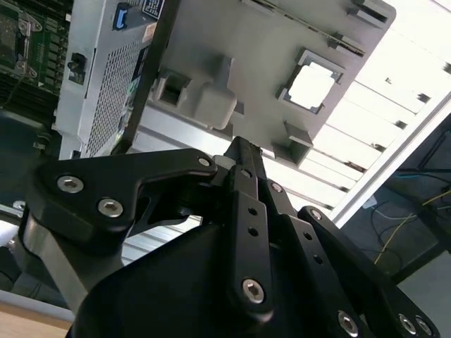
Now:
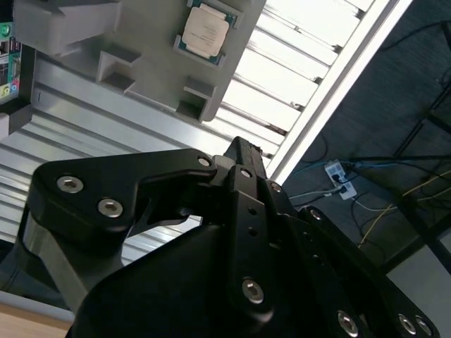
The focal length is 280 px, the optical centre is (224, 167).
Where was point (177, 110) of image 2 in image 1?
[276, 154]
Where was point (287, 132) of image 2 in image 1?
[366, 169]
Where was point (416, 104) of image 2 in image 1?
hidden
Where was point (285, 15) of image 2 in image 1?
[381, 70]
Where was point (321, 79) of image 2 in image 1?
[405, 124]
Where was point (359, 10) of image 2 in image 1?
[448, 64]
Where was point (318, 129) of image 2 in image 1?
[395, 167]
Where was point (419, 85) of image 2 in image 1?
hidden
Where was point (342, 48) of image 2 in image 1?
[429, 98]
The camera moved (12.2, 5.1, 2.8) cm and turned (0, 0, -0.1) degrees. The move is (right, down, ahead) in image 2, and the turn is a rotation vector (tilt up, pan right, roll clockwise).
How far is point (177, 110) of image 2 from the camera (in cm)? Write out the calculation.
Match in image 1: (276, 154)
Lens distortion: small
Without the rotation = (276, 154) rotated by (0, 0, 0.1) degrees = (276, 154)
Shift in x = 276 - 177 = 99 px
Pixels from centre = 276 - 224 = 52 px
Depth = (focal length * move right - pixels from centre * move ahead) / shift = (280 * 12.2 - 52 * 2.8) / 99 = (3416 - 145.6) / 99 = 3270.4 / 99 = 33.0 cm
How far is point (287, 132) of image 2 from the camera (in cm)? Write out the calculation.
Match in image 1: (366, 169)
Lens distortion: small
Without the rotation = (366, 169) rotated by (0, 0, 0.1) degrees = (366, 169)
Shift in x = 366 - 287 = 79 px
Pixels from centre = 366 - 224 = 142 px
Depth = (focal length * move right - pixels from centre * move ahead) / shift = (280 * 12.2 - 142 * 2.8) / 79 = (3416 - 397.6) / 79 = 3018.4 / 79 = 38.2 cm
